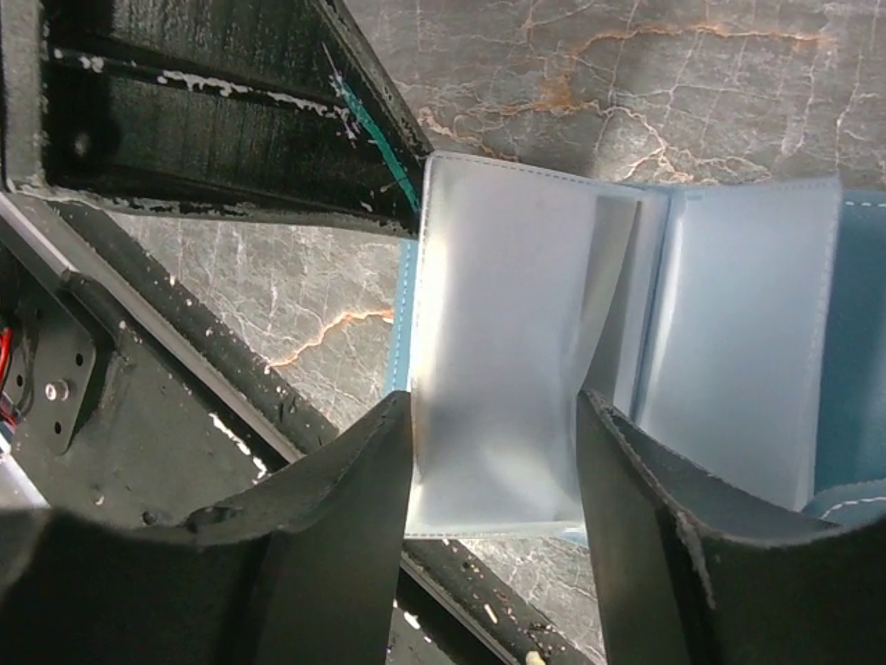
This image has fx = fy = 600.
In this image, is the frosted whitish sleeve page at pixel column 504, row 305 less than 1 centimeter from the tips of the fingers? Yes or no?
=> no
